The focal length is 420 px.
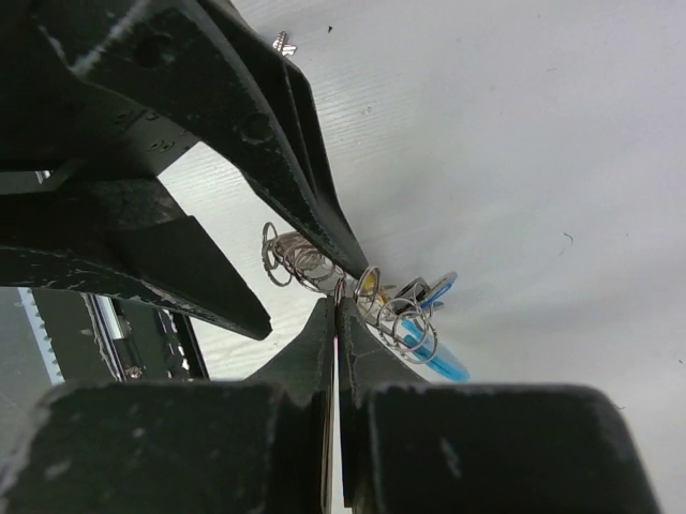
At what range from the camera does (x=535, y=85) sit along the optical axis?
303 millimetres

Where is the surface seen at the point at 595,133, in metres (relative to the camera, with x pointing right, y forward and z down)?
(0.184, 0.302, -0.091)

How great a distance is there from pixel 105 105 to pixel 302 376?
7.9 centimetres

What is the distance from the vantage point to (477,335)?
32.5cm

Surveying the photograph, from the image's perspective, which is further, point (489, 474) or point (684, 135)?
point (684, 135)

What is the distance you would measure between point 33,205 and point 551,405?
0.126 metres

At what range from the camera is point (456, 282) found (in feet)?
1.060

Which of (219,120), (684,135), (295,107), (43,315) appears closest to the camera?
(219,120)

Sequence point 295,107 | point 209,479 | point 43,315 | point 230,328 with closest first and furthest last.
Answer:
point 209,479 < point 295,107 < point 230,328 < point 43,315

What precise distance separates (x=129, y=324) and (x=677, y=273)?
0.433 m

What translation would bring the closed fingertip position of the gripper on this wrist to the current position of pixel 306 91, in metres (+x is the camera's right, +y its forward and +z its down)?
(-0.012, 0.004, -0.078)

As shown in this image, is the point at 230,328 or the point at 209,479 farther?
the point at 230,328

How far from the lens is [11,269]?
0.102 metres

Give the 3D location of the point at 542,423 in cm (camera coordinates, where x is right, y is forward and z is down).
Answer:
(1.6, 3.3, 1.3)

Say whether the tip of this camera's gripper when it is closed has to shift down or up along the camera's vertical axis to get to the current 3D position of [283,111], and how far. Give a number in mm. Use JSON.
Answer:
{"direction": "up", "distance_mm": 61}

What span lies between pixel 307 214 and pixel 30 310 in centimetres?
35.5

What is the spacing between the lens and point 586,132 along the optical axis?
0.992ft

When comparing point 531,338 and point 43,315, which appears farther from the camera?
point 43,315

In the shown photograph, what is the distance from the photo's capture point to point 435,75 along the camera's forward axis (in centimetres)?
30.9

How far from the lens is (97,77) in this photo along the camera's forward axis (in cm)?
6.8

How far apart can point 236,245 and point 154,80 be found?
0.886 ft

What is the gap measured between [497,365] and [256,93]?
0.979 feet

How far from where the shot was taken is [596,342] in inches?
12.46

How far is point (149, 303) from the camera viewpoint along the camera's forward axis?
5.39 inches

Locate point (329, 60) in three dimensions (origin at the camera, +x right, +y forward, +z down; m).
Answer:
(-0.010, 0.316, -0.150)

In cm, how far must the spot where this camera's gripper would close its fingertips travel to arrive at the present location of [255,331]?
3.8

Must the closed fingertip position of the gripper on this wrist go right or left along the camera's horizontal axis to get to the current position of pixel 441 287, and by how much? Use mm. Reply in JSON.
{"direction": "right", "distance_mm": 77}
